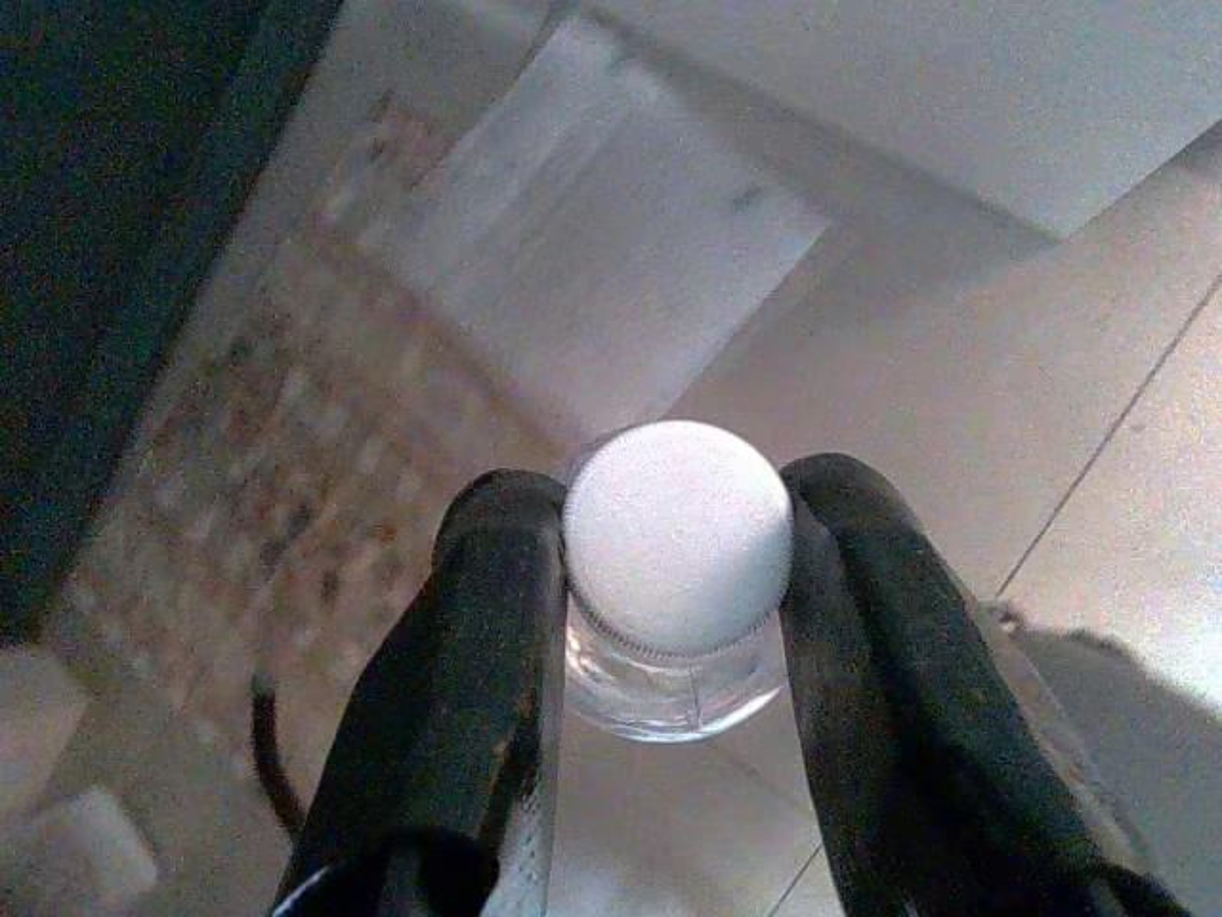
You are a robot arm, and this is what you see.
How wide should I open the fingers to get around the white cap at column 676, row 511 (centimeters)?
2.5 centimeters.
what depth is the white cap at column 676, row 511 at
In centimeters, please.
8.6 centimeters.
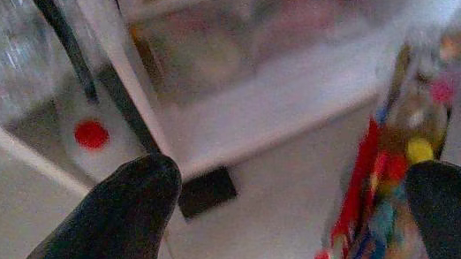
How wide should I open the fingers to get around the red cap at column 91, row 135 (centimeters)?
4.6 centimeters.
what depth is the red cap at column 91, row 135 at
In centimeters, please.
49.9 centimeters.
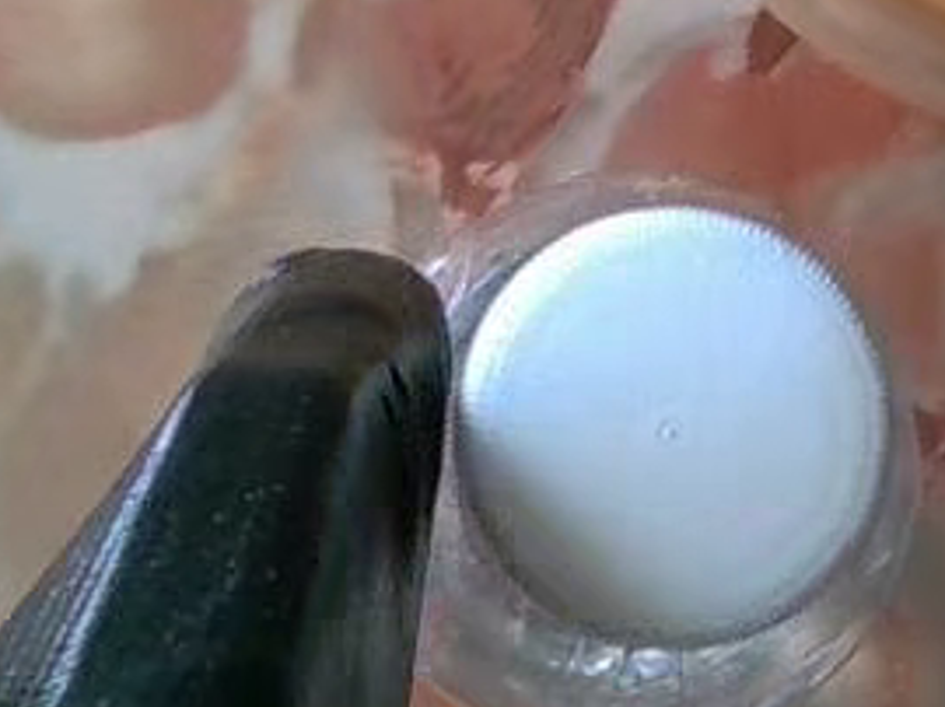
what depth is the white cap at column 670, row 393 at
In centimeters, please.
9.1 centimeters.
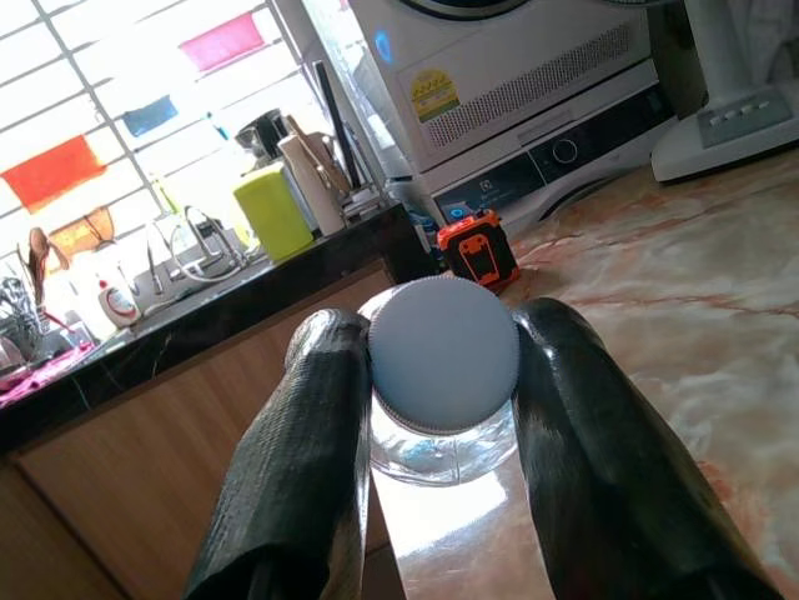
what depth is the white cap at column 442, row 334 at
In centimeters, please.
9.0 centimeters.
